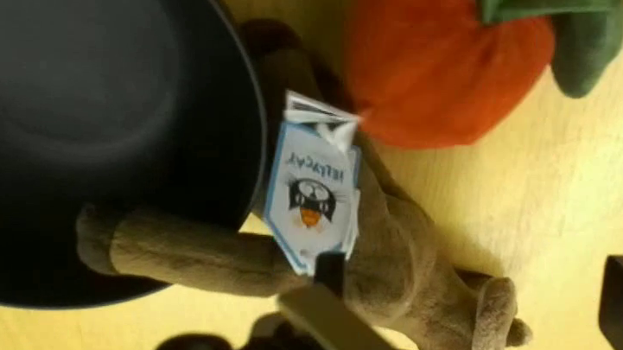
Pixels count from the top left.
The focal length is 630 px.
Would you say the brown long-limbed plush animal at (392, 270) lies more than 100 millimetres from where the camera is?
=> yes
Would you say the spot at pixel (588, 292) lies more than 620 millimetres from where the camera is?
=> no
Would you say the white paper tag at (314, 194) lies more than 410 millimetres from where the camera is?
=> no
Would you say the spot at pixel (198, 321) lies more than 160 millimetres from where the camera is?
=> yes
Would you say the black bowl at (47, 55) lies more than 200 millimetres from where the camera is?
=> yes
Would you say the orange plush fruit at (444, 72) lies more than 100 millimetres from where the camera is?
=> yes
